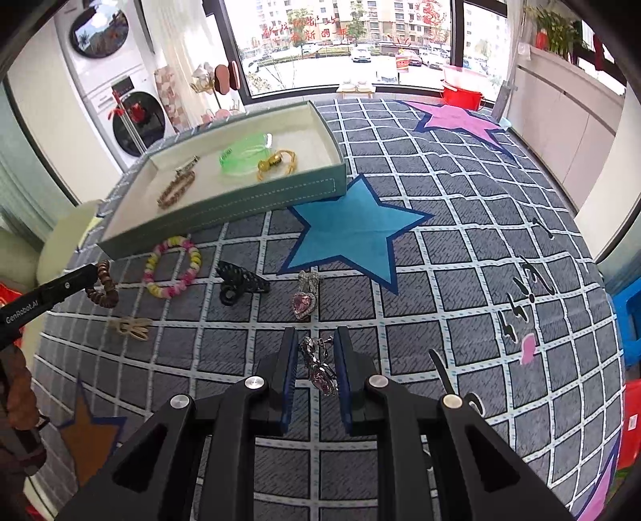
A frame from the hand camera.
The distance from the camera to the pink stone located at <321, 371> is 4.8 inches.
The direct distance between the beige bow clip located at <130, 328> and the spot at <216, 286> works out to 3.8 inches.
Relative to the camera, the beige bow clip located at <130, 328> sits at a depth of 6.9 inches.
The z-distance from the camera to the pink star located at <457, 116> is 12.4 inches.
